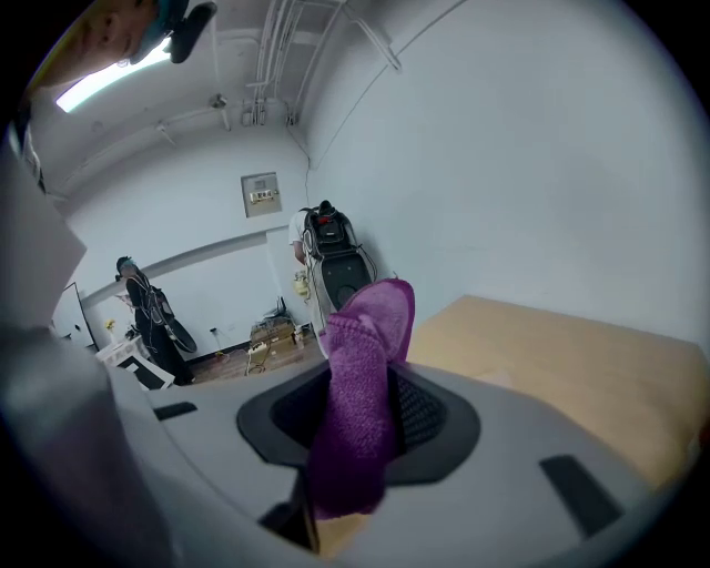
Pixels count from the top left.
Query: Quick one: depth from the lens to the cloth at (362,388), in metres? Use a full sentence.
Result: The cloth at (362,388) appears at a camera distance of 0.08 m.
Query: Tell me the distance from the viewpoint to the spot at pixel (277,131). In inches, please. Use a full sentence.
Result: The spot at pixel (277,131) appears at a camera distance of 75 in.
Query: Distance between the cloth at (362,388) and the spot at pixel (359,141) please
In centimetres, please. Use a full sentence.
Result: The distance from the cloth at (362,388) to the spot at pixel (359,141) is 146 cm.
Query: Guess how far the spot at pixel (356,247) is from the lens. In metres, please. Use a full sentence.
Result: The camera sees the spot at pixel (356,247) at a depth of 1.12 m.
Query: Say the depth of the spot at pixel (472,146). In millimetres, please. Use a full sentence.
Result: The z-distance from the camera to the spot at pixel (472,146) is 466 mm.
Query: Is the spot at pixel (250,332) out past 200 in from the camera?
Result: No.
